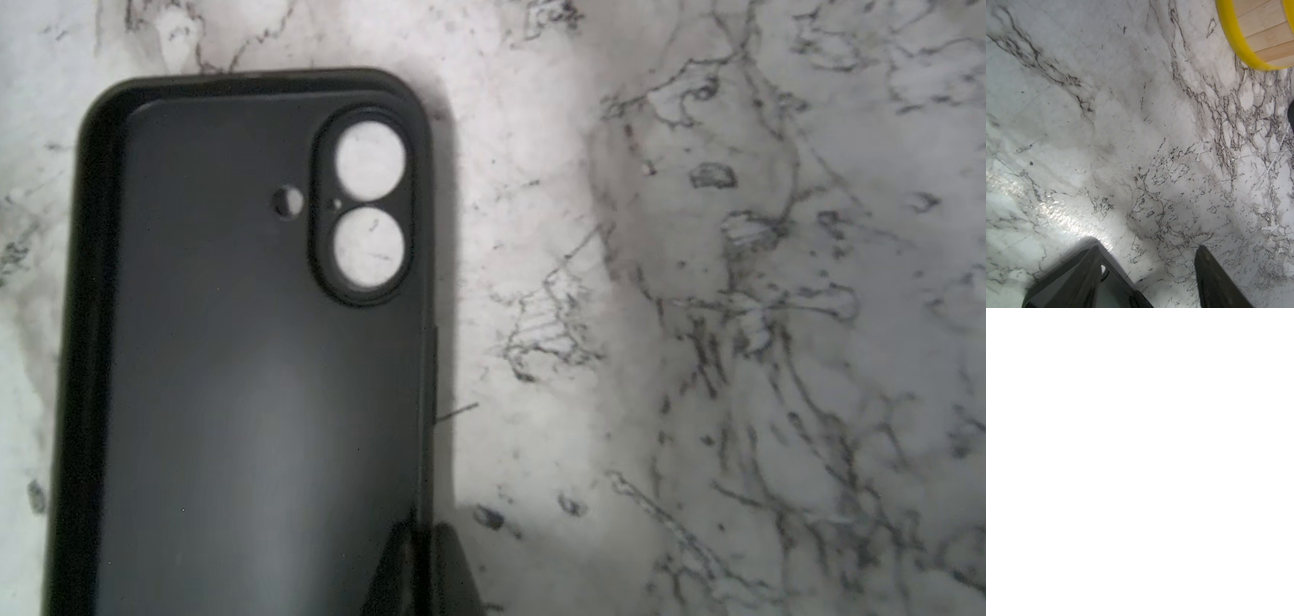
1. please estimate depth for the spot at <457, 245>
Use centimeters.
10.5
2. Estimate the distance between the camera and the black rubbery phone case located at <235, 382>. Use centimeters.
9.8
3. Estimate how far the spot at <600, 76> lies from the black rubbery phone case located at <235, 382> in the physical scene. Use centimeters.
9.9
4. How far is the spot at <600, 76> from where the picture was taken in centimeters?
10.9
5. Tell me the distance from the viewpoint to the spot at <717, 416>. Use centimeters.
10.7
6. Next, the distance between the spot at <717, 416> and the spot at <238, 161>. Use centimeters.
11.0
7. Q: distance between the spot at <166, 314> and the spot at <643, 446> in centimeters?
10.2
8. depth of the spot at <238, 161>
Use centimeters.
9.9
